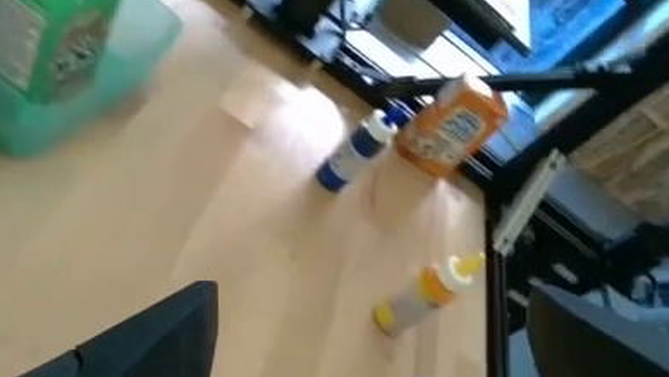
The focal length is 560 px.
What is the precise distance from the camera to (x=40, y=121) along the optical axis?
372 mm

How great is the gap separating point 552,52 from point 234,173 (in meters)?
3.557

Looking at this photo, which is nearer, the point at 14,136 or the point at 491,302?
the point at 14,136

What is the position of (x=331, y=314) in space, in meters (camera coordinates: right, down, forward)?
(-0.003, 0.110, 0.485)

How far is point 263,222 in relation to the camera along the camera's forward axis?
50.1 cm

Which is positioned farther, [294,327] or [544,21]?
[544,21]

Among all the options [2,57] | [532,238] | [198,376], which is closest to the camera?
[198,376]

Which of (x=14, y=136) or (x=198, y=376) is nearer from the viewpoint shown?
(x=198, y=376)

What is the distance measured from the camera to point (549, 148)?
2.423 ft

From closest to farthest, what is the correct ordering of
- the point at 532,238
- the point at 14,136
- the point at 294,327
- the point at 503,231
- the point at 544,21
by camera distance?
the point at 14,136
the point at 294,327
the point at 503,231
the point at 532,238
the point at 544,21

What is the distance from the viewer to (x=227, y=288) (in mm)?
436

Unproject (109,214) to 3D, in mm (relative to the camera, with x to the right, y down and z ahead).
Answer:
(-169, 19, 410)

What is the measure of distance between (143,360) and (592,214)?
3.653 meters

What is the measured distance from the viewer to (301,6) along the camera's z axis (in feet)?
2.218

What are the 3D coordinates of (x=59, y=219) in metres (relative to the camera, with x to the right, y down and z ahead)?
(-0.193, 0.022, 0.384)

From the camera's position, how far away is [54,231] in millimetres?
376

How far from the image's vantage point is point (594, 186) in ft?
11.877

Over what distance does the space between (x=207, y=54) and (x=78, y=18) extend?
256mm

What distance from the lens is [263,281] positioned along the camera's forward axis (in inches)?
18.17

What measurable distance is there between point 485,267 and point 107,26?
502mm

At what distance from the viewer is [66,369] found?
0.221 ft

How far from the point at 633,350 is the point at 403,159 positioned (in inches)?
25.29
